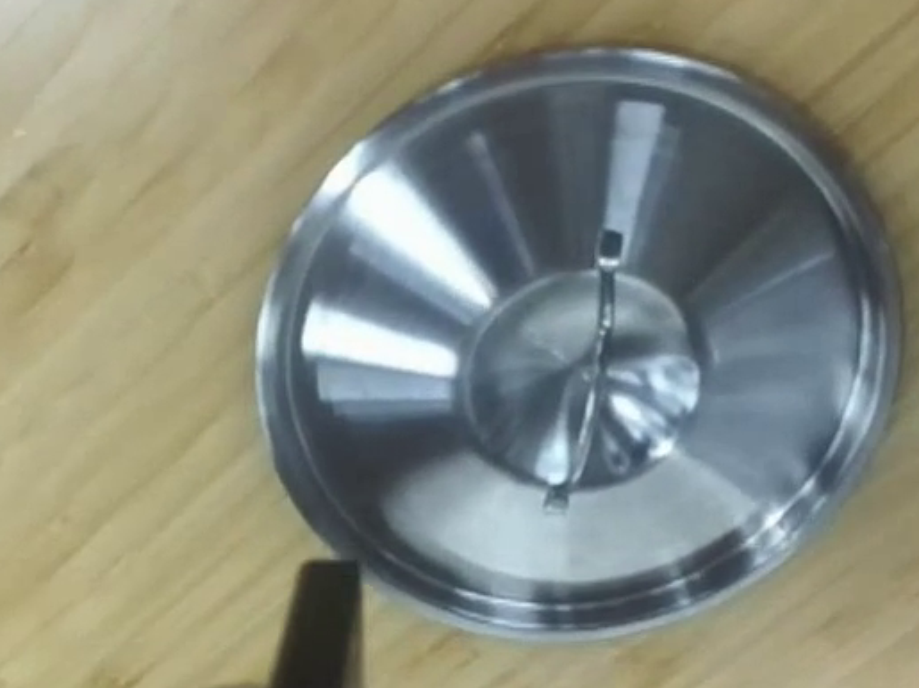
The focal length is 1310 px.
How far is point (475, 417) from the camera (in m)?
0.246
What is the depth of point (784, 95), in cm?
22.4
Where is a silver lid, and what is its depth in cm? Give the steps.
Position in the image: (484, 516)
Edges: (416, 600), (751, 80)
Size in the image = √((751 - 416)² + (600 - 80)²) = 619 px
True size ≈ 11.8 cm
Distance = focal length × true size / size in the image = 1310 × 11.8 / 619 = 25.0 cm
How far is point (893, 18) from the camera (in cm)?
21.9
